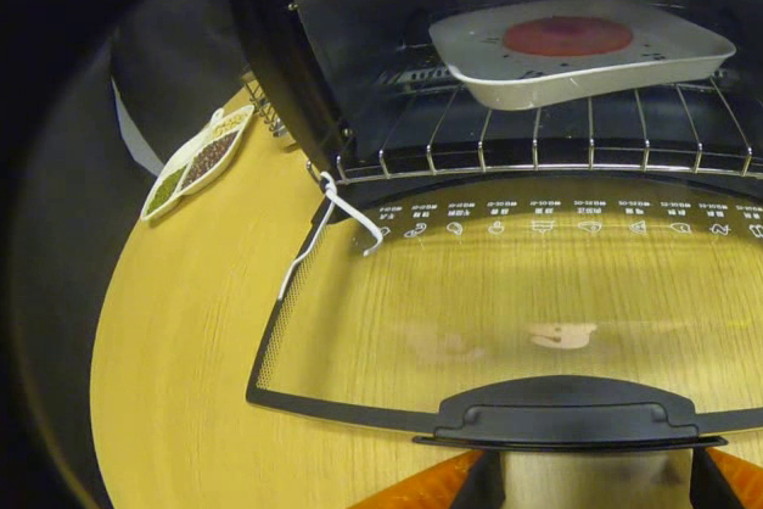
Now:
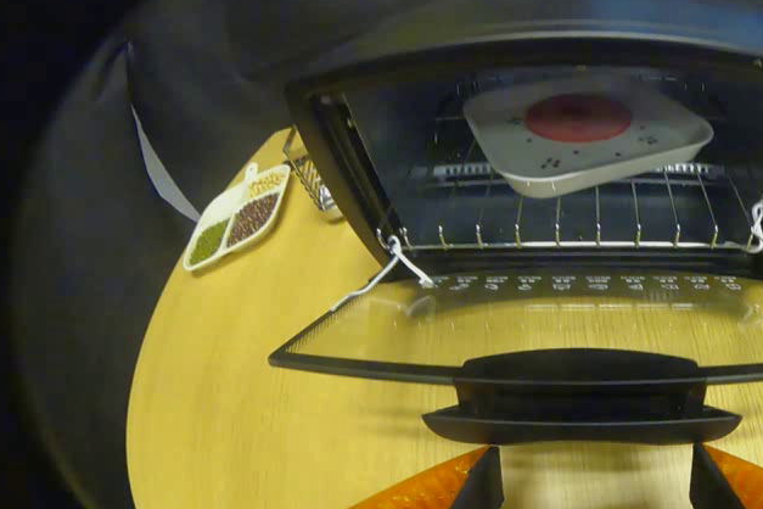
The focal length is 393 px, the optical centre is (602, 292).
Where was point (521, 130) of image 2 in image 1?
[497, 48]
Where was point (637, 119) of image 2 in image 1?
[639, 38]
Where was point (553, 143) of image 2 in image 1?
[535, 57]
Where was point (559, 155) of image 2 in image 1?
[542, 67]
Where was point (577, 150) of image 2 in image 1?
[565, 63]
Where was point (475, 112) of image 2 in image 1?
[444, 33]
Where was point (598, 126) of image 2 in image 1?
[592, 39]
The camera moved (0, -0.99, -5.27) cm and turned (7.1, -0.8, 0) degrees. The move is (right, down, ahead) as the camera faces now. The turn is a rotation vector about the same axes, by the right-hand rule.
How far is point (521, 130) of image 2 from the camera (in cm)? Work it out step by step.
Same point in image 1: (497, 48)
Lens distortion: too large to triangulate
Depth by eye ≈ 24.6 cm
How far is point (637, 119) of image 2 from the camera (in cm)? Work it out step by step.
Same point in image 1: (639, 38)
Lens distortion: too large to triangulate
Depth by eye ≈ 26.3 cm
